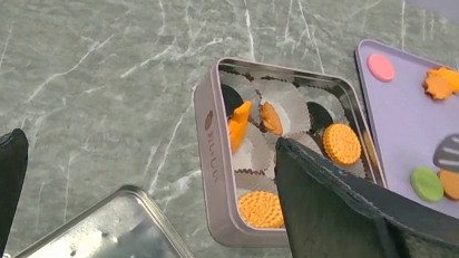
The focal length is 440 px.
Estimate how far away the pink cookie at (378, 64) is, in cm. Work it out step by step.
True size: about 4.4 cm
Opposite edges: (370, 56), (392, 78)
Size in pixels = sqrt((392 - 370)^2 + (78 - 56)^2) = 31 px
Depth = focal length * true size / size in pixels = 440 * 4.4 / 31 = 62.5 cm
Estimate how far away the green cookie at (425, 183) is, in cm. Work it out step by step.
True size: about 4.5 cm
Opposite edges: (416, 168), (436, 201)
Size in pixels = sqrt((436 - 416)^2 + (201 - 168)^2) = 39 px
Depth = focal length * true size / size in pixels = 440 * 4.5 / 39 = 50.8 cm
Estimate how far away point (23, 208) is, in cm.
36.8
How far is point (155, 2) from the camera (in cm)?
54.6
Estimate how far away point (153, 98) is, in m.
0.471
